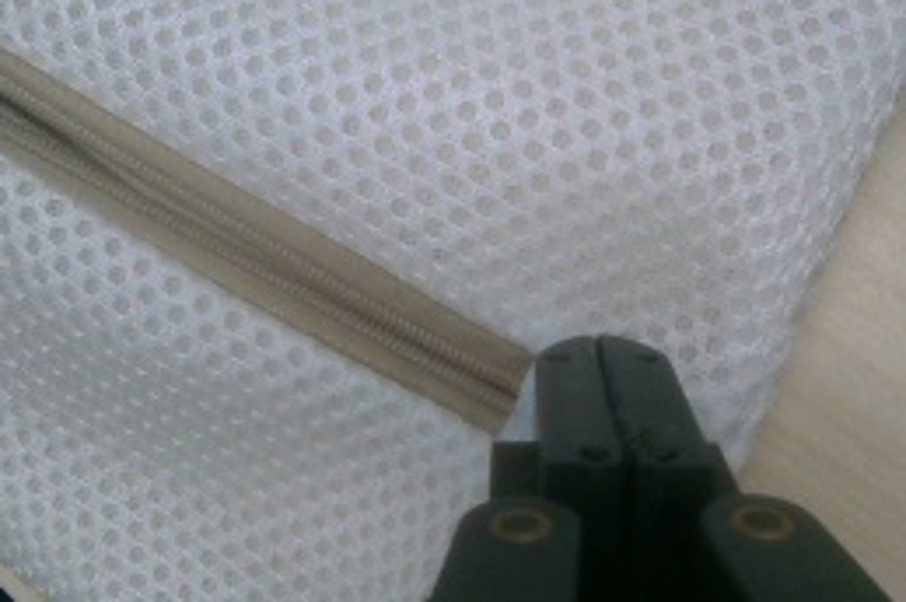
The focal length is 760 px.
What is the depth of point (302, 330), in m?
0.111
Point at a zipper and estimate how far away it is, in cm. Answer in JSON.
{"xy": [243, 243], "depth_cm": 11.8}
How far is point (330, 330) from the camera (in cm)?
11.2
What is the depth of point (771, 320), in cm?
10.8
